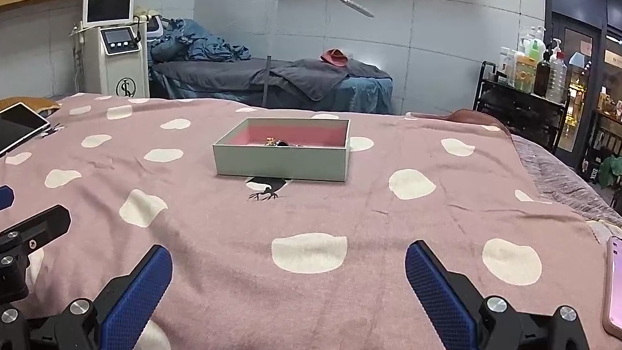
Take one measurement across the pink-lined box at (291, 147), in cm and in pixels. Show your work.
True size ~ 19.9 cm
Edge pixels: (213, 145), (348, 150)
Size in the image = sqrt((348 - 213)**2 + (150 - 145)**2) = 135 px
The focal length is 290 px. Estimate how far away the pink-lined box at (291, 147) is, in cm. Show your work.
Depth = focal length * true size / size in the image = 290 * 19.9 / 135 = 42.7 cm
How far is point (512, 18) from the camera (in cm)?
98.1
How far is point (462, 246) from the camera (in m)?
0.243
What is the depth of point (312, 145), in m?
0.542
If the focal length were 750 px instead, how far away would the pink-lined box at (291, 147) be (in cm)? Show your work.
Depth = focal length * true size / size in the image = 750 * 19.9 / 135 = 110.6 cm
